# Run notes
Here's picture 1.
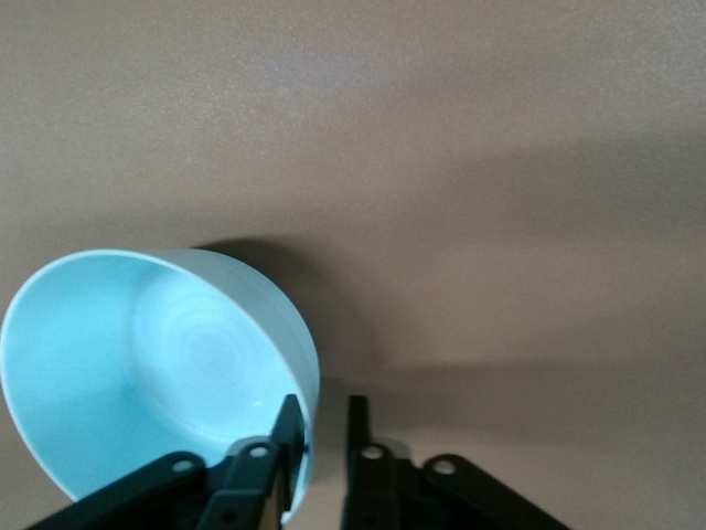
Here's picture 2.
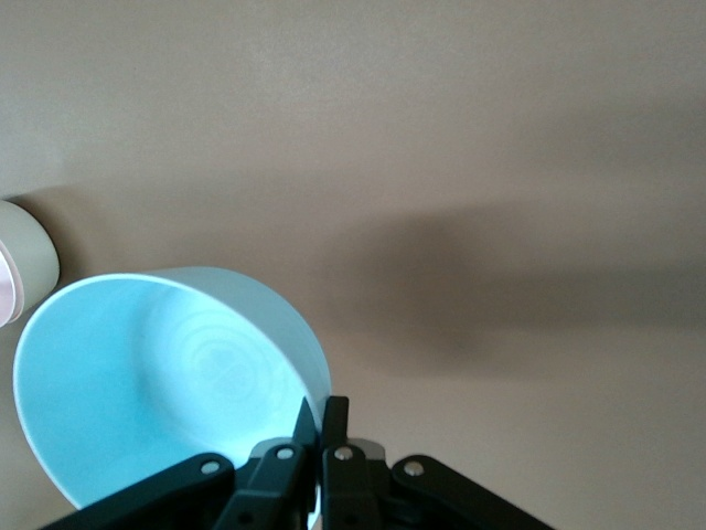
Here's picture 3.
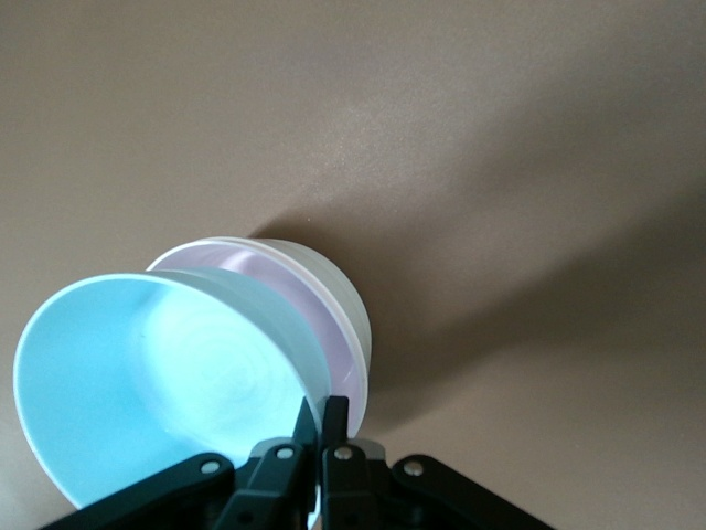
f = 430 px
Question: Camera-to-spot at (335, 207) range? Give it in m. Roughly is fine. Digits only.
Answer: 0.21

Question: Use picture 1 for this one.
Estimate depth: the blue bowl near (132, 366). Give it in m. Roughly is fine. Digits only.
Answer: 0.20

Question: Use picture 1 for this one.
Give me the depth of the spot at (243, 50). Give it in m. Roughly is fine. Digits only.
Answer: 0.15

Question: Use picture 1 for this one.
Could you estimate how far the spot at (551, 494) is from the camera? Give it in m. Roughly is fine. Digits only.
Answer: 0.17

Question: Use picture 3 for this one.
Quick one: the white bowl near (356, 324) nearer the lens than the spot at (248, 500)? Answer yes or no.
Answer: No

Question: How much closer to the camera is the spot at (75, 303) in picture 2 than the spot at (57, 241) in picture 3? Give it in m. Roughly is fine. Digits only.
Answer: 0.12

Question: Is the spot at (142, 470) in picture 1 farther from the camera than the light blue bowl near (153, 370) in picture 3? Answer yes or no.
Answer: No

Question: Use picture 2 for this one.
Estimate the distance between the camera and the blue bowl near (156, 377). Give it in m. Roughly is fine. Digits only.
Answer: 0.19

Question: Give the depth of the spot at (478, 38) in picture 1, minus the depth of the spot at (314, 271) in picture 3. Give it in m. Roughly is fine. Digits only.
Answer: -0.07

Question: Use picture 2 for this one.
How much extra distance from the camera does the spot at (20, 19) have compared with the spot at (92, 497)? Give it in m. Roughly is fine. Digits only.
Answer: 0.15

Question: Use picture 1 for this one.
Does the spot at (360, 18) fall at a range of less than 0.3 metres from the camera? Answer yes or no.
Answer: Yes

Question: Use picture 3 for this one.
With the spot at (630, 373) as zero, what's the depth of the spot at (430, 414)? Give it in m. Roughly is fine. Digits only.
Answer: 0.04

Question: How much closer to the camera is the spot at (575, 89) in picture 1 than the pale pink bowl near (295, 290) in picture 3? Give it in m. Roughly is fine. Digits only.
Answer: 0.07

